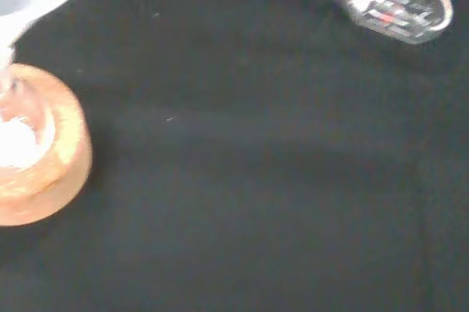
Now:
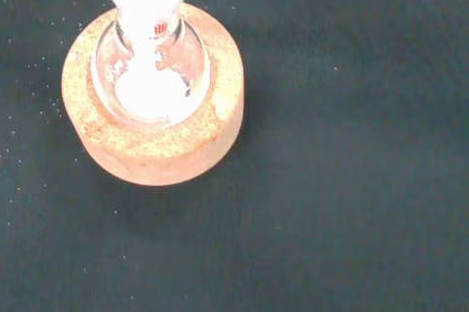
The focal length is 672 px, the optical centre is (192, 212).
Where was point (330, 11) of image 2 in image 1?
[165, 71]
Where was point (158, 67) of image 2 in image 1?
[3, 121]
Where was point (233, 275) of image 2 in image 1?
[82, 300]
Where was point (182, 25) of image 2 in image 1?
[18, 84]
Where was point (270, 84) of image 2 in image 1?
[114, 134]
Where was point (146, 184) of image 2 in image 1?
[3, 225]
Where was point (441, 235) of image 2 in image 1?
[261, 255]
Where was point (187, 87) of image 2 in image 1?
[36, 138]
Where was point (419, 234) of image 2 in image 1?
[242, 255]
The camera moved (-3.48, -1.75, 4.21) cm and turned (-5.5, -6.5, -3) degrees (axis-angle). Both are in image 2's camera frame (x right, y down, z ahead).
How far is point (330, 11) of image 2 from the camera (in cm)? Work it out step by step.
Match in image 1: (165, 71)
Lens distortion: small
Without the rotation = (165, 71) rotated by (5.5, 6.5, 3) degrees = (251, 2)
Disparity in x = 251 - 330 = -79 px
Pixels from centre = 251 - 192 = 59 px
Depth = (focal length * move right - pixels from centre * move ahead) / disparity = (672 * (-3.48) - 59 * 4.21) / (-79) = (-2338.56 - 248.39) / (-79) = -2586.95 / (-79) = 32.7 cm
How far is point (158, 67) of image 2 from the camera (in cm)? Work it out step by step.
Match in image 1: (3, 121)
Lens distortion: small
Without the rotation = (3, 121) rotated by (5.5, 6.5, 3) degrees = (87, 50)
Disparity in x = 87 - 158 = -71 px
Pixels from centre = 87 - 192 = -105 px
Depth = (focal length * move right - pixels from centre * move ahead) / disparity = (672 * (-3.48) - (-105) * 4.21) / (-71) = (-2338.56 - (-442.05)) / (-71) = -1896.51 / (-71) = 26.7 cm
